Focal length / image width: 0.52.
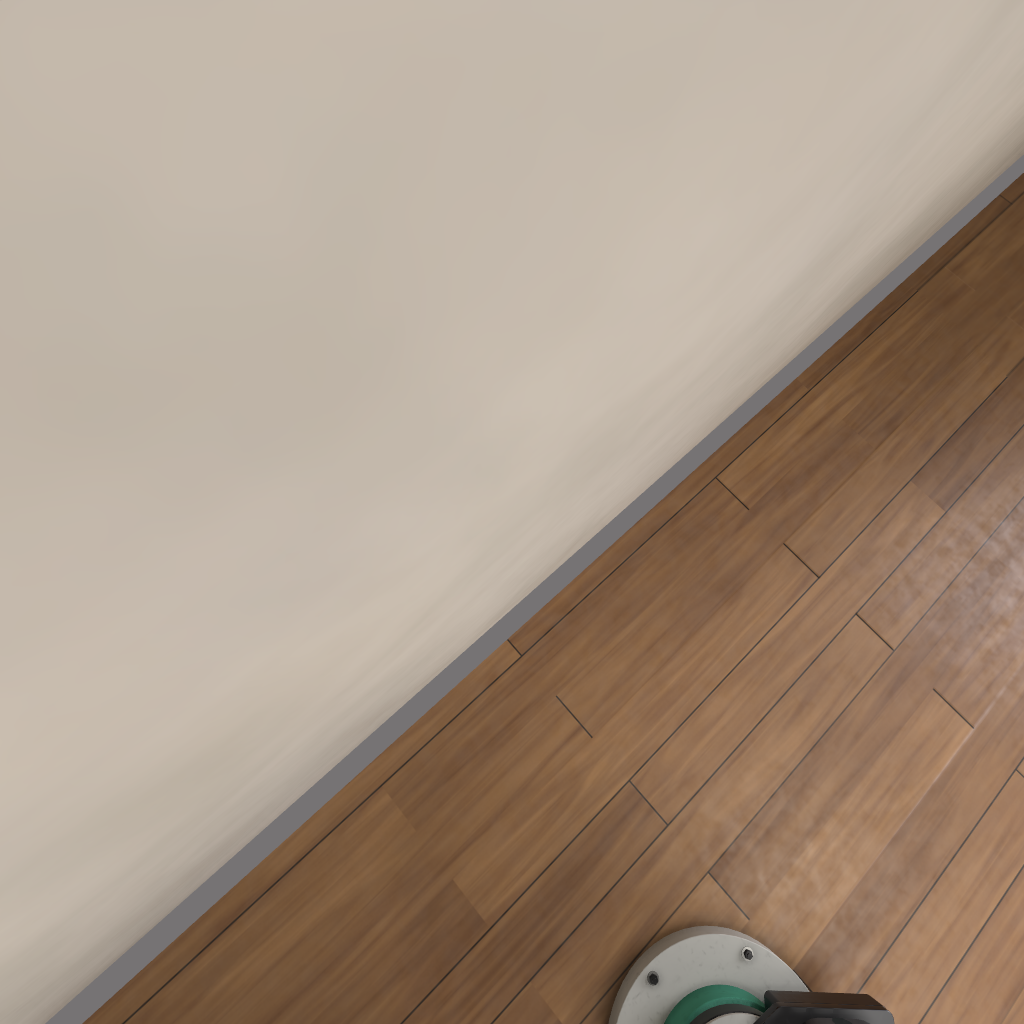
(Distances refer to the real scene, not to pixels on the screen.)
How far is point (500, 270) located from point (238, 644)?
20.6cm

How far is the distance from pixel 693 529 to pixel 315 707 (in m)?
1.240

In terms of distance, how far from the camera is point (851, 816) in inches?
53.10

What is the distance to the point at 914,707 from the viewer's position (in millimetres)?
1439

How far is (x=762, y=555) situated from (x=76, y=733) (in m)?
1.582

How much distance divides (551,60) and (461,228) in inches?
1.59

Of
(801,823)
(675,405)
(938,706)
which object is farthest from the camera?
(938,706)

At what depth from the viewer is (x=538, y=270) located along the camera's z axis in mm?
190

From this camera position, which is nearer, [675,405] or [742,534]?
[675,405]

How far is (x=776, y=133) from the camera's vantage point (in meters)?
0.245

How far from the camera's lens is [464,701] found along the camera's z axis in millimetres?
1372

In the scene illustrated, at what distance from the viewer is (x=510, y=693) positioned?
4.543 feet

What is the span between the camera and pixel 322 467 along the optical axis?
189 millimetres

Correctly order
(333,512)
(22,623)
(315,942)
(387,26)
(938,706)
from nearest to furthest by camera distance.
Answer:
(387,26), (22,623), (333,512), (315,942), (938,706)

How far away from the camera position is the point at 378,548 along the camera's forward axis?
0.298 metres

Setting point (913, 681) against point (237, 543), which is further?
point (913, 681)

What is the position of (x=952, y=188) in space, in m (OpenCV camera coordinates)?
(0.851, -0.625, 1.073)

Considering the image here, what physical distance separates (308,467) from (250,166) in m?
0.101

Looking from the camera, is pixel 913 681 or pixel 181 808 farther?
pixel 913 681

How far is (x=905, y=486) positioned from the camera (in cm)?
163.4

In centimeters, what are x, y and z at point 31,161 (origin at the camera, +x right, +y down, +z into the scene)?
(-6.3, -4.6, 7.3)

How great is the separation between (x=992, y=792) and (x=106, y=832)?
1.856 meters

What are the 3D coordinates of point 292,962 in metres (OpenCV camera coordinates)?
(-0.470, 0.964, 1.188)
